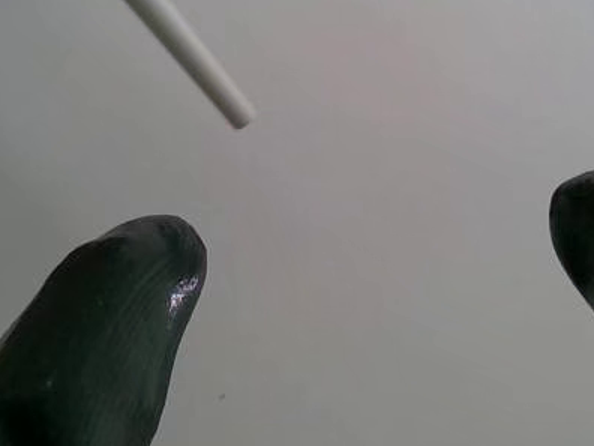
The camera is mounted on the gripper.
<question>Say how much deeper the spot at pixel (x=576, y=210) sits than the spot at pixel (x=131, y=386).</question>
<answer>About 2.0cm.</answer>
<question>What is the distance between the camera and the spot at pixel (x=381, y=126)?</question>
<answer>About 50.8cm.</answer>
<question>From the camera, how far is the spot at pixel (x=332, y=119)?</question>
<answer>About 49.8cm.</answer>
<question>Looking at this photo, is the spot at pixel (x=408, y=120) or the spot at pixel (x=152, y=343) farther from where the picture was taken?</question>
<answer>The spot at pixel (x=408, y=120).</answer>
